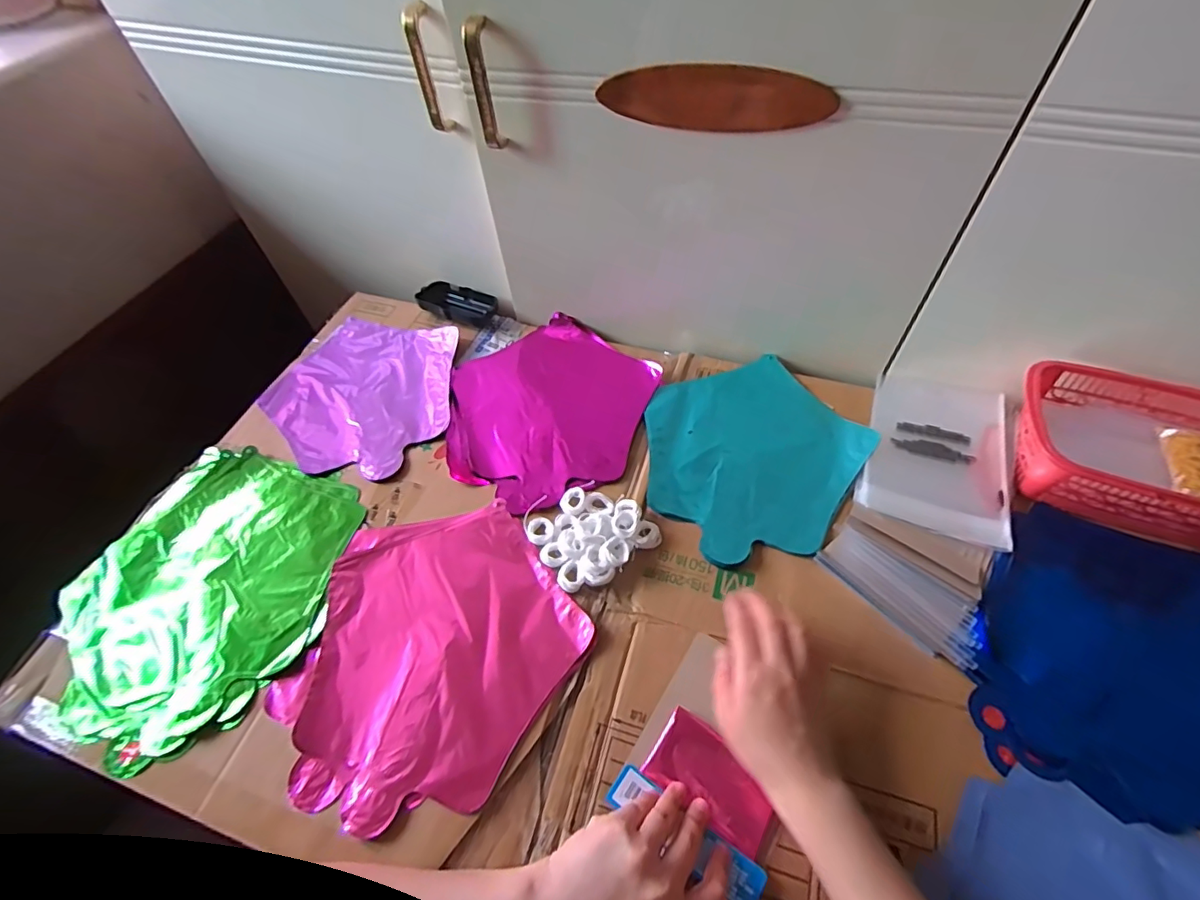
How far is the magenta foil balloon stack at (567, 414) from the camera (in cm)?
60.5
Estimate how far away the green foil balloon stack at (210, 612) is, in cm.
50.0
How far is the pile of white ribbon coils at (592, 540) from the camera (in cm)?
50.4
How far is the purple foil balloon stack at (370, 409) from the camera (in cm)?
63.0
